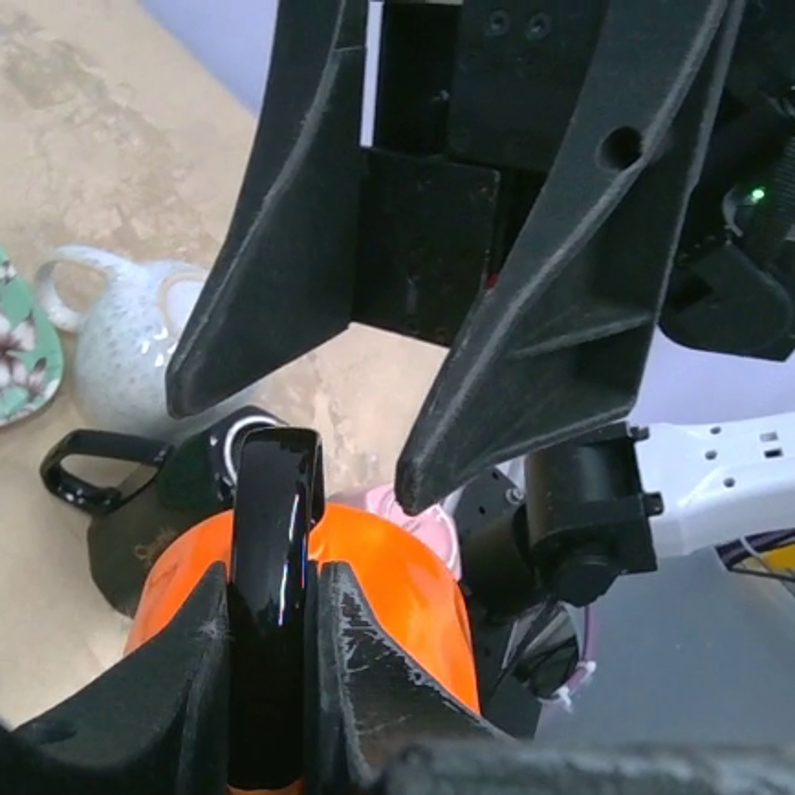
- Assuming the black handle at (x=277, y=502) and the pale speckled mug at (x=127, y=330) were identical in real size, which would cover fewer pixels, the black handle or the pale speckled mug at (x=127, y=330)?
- The pale speckled mug
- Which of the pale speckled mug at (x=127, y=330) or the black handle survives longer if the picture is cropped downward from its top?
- The black handle
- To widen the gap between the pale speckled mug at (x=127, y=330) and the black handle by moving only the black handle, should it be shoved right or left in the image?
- Right
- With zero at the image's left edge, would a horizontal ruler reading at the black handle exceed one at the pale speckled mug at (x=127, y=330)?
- Yes
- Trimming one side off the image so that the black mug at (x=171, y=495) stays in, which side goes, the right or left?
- Right
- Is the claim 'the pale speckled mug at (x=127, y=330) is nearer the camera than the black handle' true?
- No
